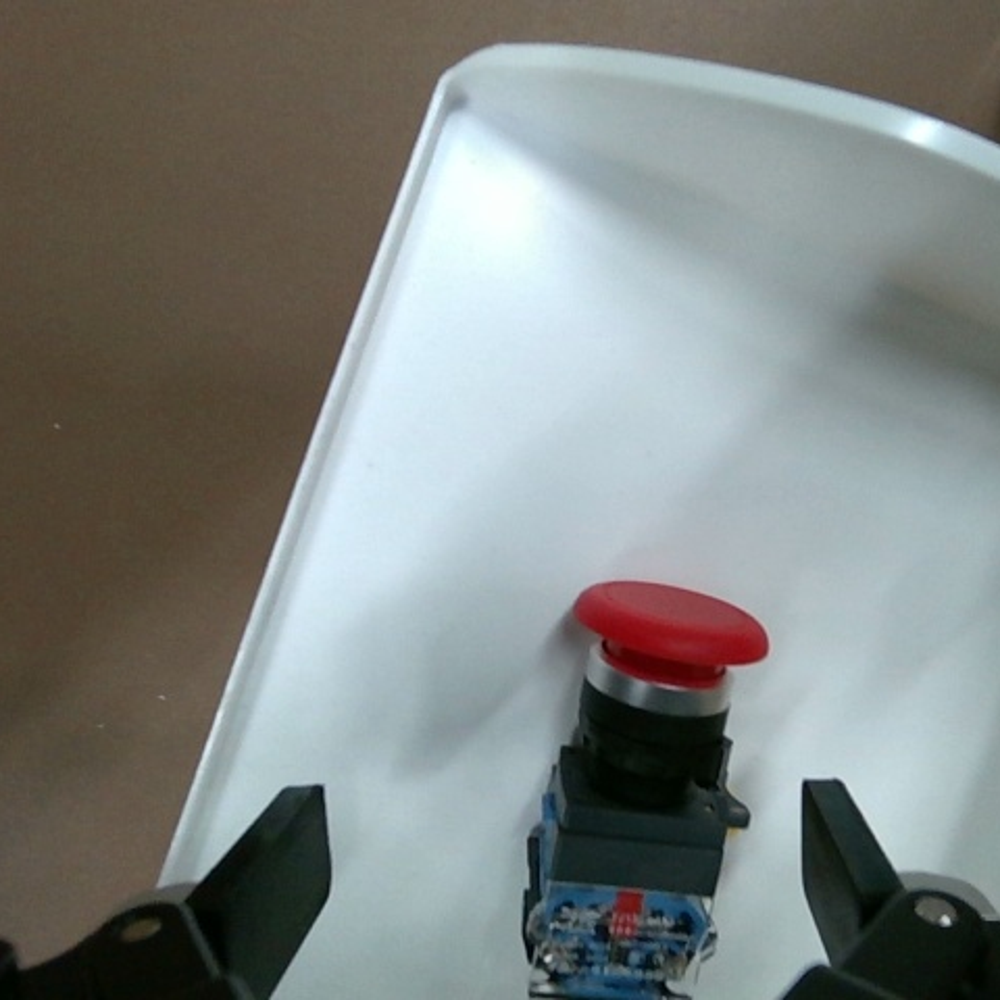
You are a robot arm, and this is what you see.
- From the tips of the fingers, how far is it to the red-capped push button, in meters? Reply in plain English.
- 0.046 m, roughly.
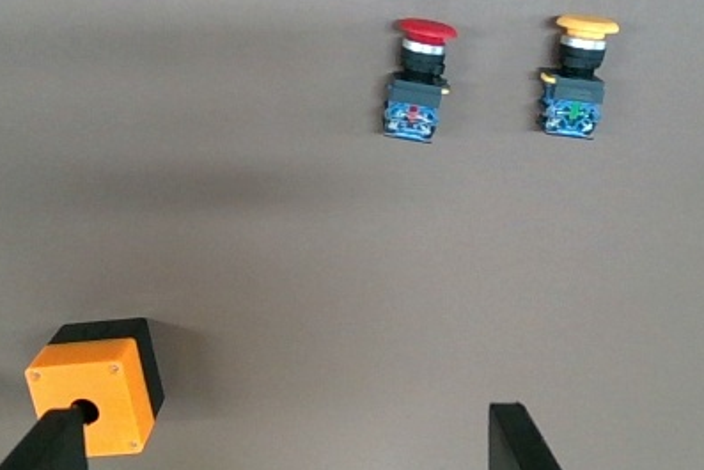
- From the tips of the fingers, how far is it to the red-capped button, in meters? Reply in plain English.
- 0.315 m, roughly.
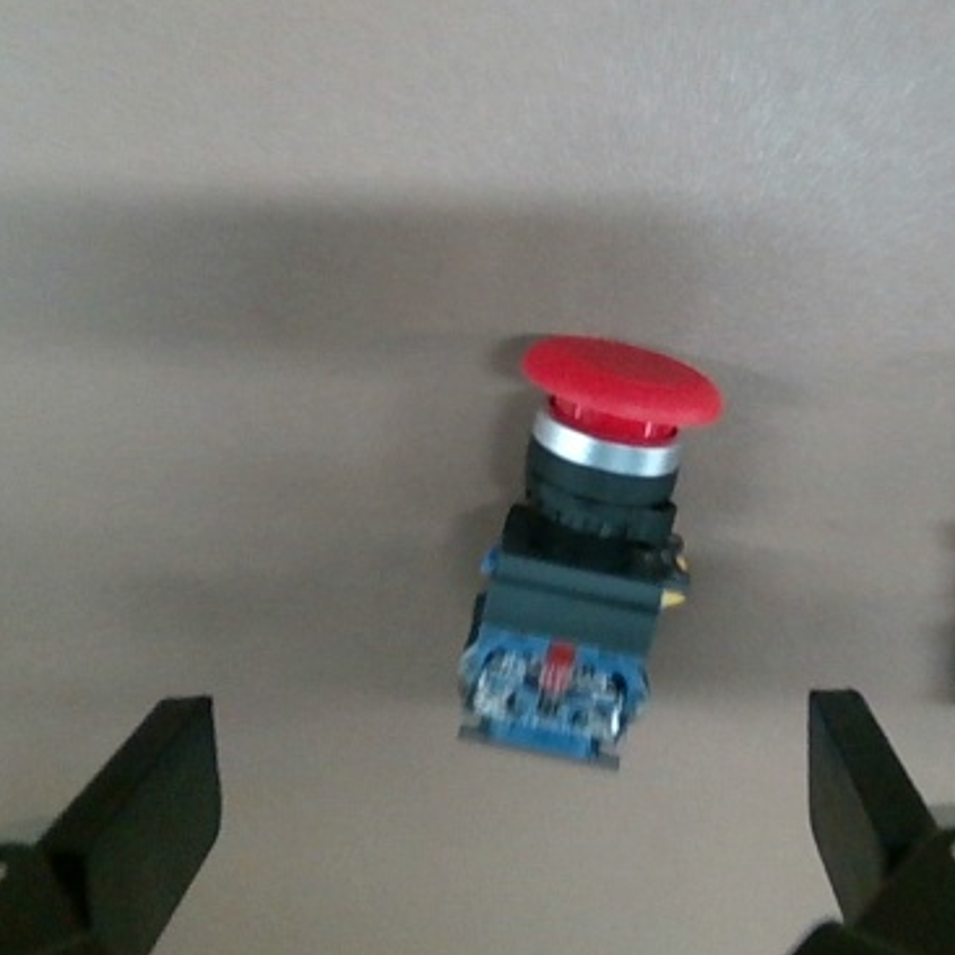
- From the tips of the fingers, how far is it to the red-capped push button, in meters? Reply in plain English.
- 0.056 m, roughly.
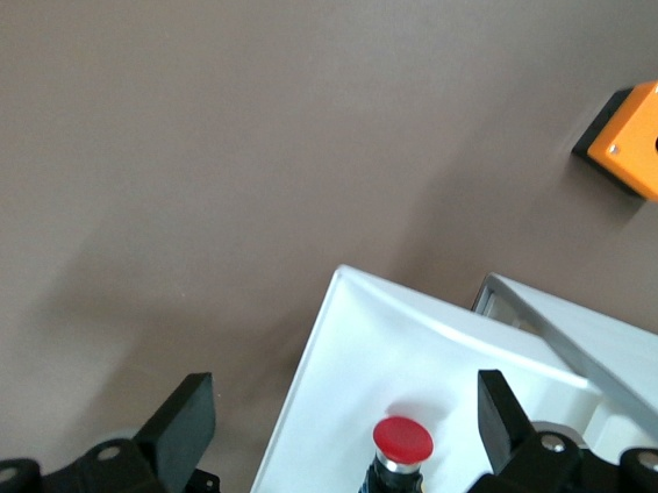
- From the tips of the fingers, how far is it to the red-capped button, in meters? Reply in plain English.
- 0.139 m, roughly.
